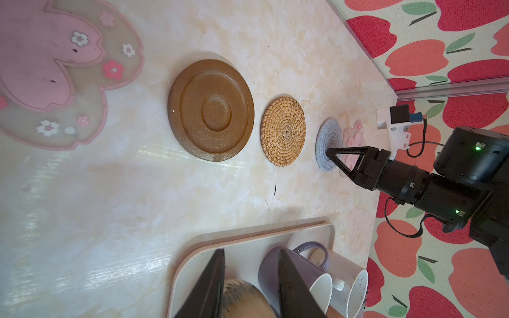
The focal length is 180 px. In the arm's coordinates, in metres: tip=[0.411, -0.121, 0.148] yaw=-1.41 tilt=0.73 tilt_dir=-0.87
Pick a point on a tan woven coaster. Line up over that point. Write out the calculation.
Tan woven coaster: pixel (283, 123)
Where the gripper would land: (174, 192)
Offset right in the image ~ 0.172 m
Offset up in the image ~ 0.076 m
Image right, in the arm's axes = (cos(yaw), sin(yaw)) = (cos(-1.41), sin(-1.41)) = (0.160, -0.987)
Image up, in the arm's axes = (-sin(yaw), cos(yaw)) = (0.987, 0.160)
Move = offset right * image right + offset up * image up = 0.172 * (0.160, -0.987) + 0.076 * (0.987, 0.160) = (0.103, -0.158) m
Target = tip + move = (0.411, -0.121) + (0.103, -0.158) = (0.514, -0.279) m
Length of the move = sqrt(0.103**2 + (-0.158)**2) = 0.189 m
Lined up before the move (within 0.02 m)? 0.189 >= 0.02, so no
